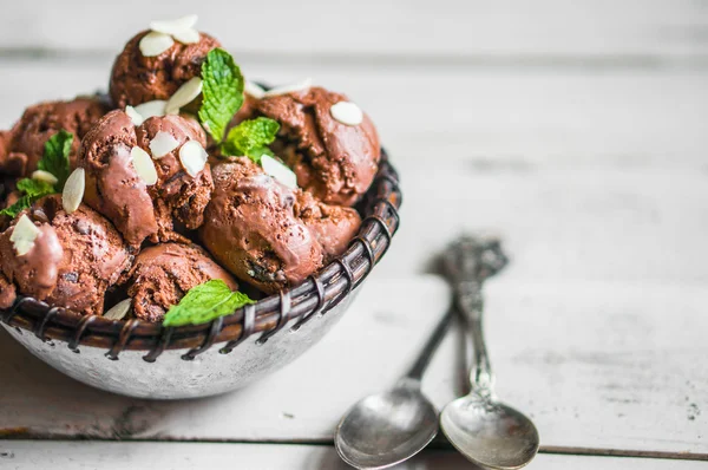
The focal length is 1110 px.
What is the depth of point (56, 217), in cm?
37.7
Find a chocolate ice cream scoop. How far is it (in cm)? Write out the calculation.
Pixel: (269, 227)
Edge pixels: (210, 202), (339, 253)
Size in the image = sqrt((339 - 210)^2 + (253 - 202)^2) = 139 px
True size ≈ 4.9 cm
Distance from the camera = focal length * true size / size in the image = 1110 * 4.9 / 139 = 39.1 cm
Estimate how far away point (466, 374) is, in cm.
44.5
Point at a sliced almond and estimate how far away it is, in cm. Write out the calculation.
Pixel: (175, 24)
Edge pixels: (150, 28), (198, 18)
Size in the image = sqrt((198 - 150)^2 + (28 - 18)^2) = 49 px
True size ≈ 1.9 cm
Distance from the camera = focal length * true size / size in the image = 1110 * 1.9 / 49 = 43.0 cm
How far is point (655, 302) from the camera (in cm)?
48.5
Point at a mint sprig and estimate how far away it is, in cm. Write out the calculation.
Pixel: (220, 92)
Edge pixels: (217, 142), (222, 50)
Size in the image = sqrt((222 - 217)^2 + (142 - 50)^2) = 92 px
True size ≈ 3.4 cm
Distance from the camera = focal length * true size / size in the image = 1110 * 3.4 / 92 = 41.0 cm
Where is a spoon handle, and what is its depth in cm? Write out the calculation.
Pixel: (469, 295)
Edge pixels: (470, 235), (480, 392)
Size in the image = sqrt((480 - 470)^2 + (392 - 235)^2) = 157 px
True size ≈ 7.0 cm
Distance from the camera = focal length * true size / size in the image = 1110 * 7.0 / 157 = 49.5 cm
